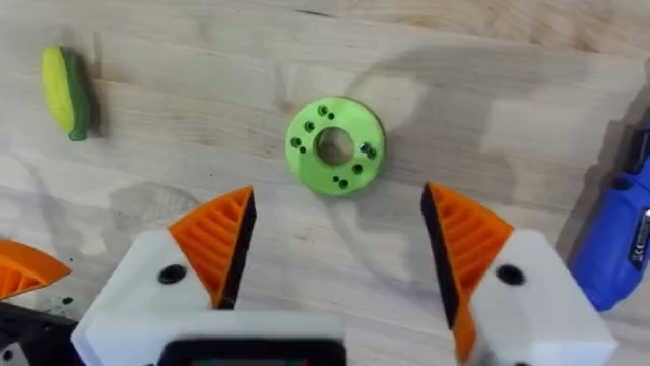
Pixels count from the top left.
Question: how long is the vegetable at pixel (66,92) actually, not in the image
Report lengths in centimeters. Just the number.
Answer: 9.1

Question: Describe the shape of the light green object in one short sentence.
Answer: It is a round, flat ring with a hole in the middle.

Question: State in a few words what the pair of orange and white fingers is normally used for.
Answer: Gripping and picking up objects

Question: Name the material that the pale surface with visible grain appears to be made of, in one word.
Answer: Wood

